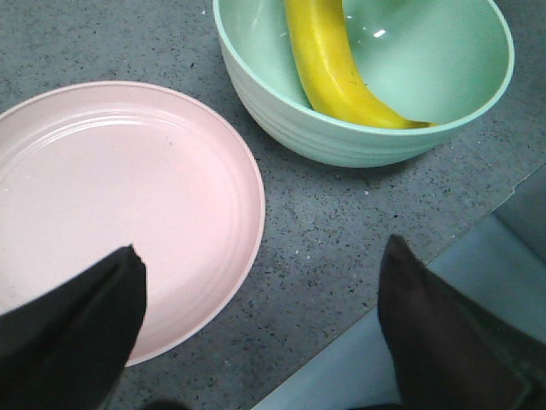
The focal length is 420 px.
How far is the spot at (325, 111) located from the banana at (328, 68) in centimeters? 3.1
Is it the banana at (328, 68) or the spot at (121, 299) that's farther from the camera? banana at (328, 68)
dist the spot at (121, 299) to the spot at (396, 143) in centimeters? 18.6
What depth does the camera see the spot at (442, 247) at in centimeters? 30.4
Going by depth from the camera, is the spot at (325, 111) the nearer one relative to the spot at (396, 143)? no
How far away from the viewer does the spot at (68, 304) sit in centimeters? 7.8
